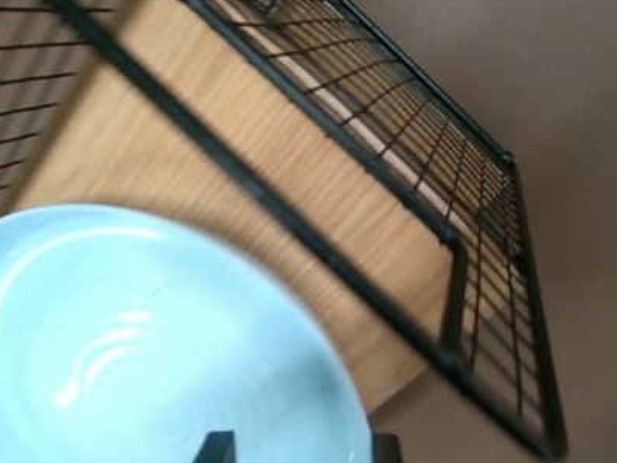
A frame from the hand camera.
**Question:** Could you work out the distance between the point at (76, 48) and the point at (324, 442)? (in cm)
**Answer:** 30.4 cm

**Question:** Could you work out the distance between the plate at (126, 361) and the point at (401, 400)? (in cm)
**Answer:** 23.3 cm

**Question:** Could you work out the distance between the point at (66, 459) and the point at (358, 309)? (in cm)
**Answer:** 12.4 cm

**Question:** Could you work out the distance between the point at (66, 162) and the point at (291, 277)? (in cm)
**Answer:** 8.2 cm

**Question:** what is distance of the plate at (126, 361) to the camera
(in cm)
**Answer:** 20.5 cm

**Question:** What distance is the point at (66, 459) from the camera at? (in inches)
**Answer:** 8.8 in

